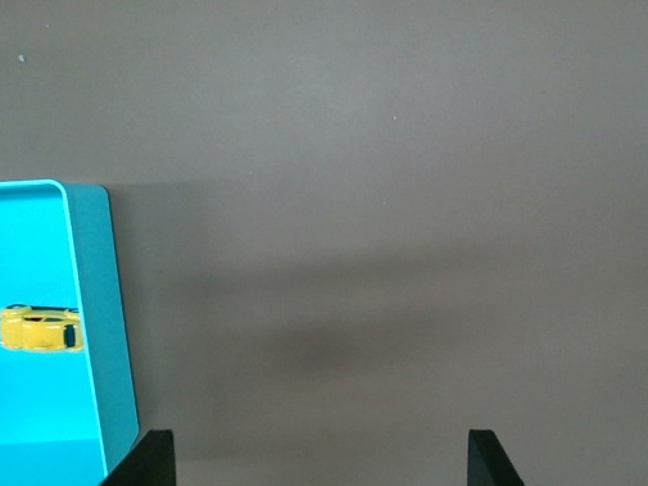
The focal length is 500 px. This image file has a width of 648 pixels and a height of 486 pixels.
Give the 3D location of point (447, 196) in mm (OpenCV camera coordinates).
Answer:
(137, -51, 547)

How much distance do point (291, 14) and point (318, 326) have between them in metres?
0.340

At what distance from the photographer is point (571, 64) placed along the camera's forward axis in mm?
518

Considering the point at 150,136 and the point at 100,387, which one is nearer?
the point at 100,387

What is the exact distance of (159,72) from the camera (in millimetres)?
538

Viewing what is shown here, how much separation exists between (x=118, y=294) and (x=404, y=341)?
0.330m

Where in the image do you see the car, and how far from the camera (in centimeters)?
(41,328), 55.0 centimeters

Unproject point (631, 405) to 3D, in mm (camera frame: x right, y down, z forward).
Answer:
(377, 200, 580)

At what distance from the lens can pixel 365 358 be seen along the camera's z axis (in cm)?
58.2

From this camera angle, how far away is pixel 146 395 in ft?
1.970

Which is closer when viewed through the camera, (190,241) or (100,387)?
(100,387)

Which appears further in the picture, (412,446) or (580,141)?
(412,446)

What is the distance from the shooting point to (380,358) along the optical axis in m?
0.581

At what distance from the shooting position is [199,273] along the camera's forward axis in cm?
57.3

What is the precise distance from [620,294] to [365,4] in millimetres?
434

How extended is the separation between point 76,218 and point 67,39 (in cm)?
20.3

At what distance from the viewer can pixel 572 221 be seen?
21.49 inches

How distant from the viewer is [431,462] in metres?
0.601

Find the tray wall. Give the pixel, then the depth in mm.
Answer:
(100,323), 519 mm
